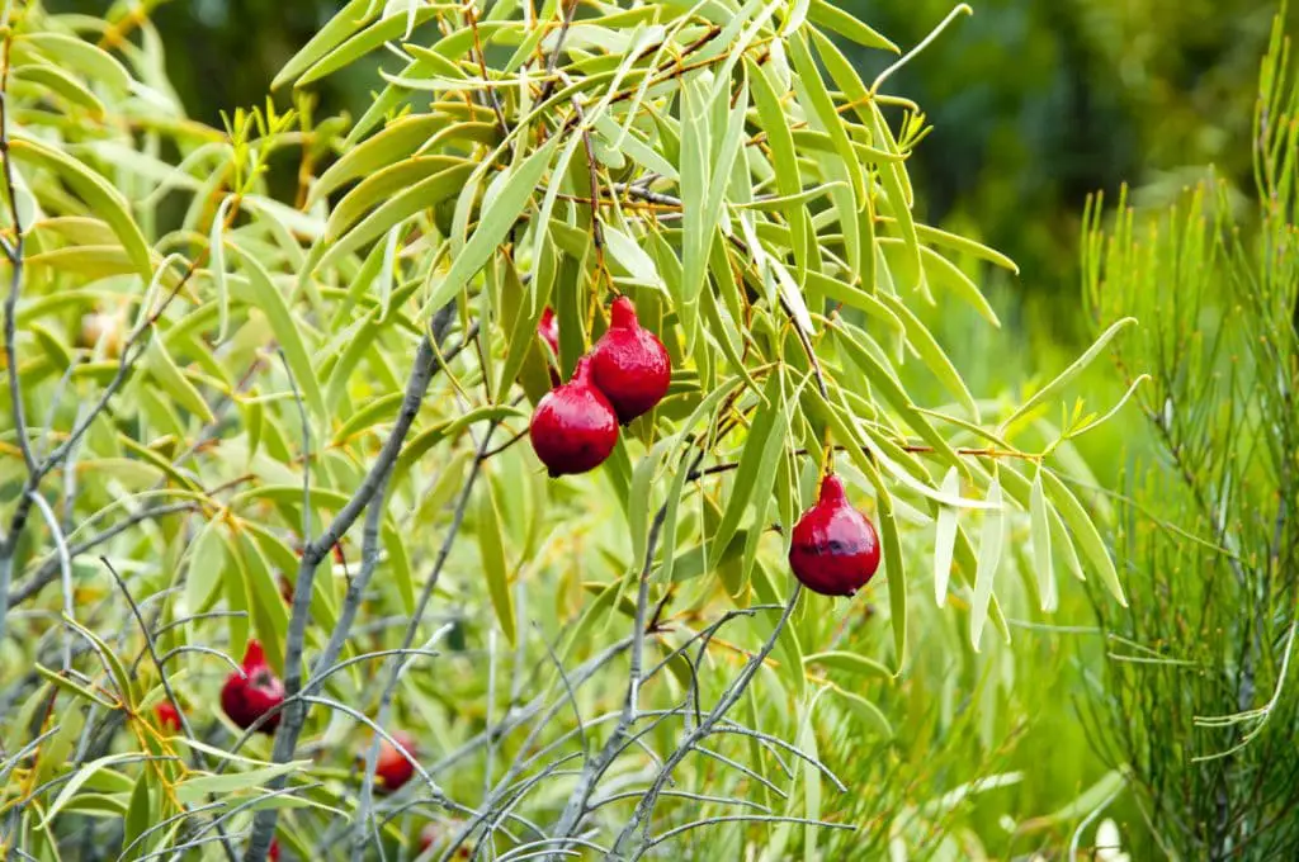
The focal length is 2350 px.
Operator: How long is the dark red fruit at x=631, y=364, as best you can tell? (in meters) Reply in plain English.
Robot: In the real world, the longest dimension of the dark red fruit at x=631, y=364 is about 0.034 meters.
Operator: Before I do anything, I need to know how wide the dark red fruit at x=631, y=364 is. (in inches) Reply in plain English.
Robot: Edge to edge, the dark red fruit at x=631, y=364 spans 0.9 inches.
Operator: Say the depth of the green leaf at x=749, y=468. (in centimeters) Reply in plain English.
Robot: In this image, the depth of the green leaf at x=749, y=468 is roughly 69.1 centimeters.
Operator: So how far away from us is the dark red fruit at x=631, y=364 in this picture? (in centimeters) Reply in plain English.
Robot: The dark red fruit at x=631, y=364 lies at roughly 67.2 centimeters from the camera.
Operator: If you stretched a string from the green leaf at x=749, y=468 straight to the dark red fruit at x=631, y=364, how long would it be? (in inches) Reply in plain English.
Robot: Taking depth into account, the green leaf at x=749, y=468 and the dark red fruit at x=631, y=364 are 1.9 inches apart.
